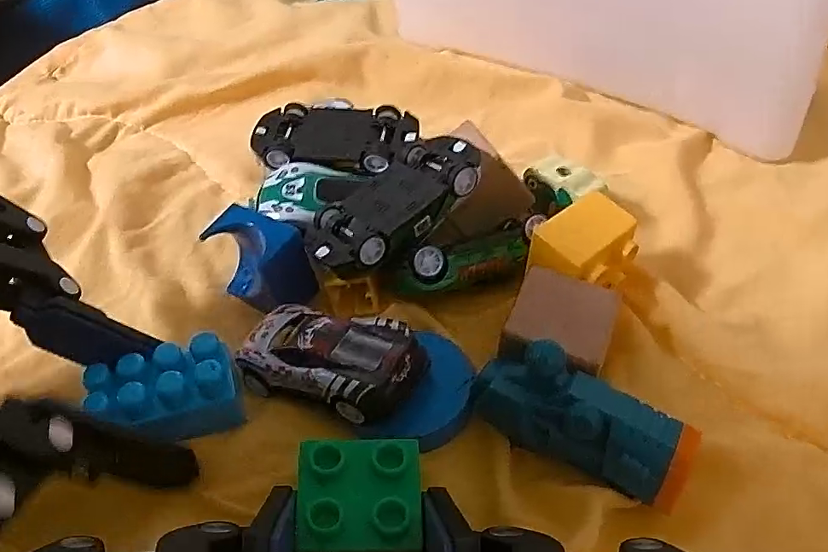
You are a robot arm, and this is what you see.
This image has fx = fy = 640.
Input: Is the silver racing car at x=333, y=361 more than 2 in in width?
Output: No.
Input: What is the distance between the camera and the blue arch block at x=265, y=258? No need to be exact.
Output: 20 cm.
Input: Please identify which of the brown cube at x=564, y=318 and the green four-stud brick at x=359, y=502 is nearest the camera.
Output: The green four-stud brick, it seems.
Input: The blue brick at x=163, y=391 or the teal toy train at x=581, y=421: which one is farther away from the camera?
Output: Looks like the blue brick.
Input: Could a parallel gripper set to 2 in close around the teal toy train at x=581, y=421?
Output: Yes.
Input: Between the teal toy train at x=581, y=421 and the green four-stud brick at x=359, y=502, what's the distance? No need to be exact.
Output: Looks like 6 cm.
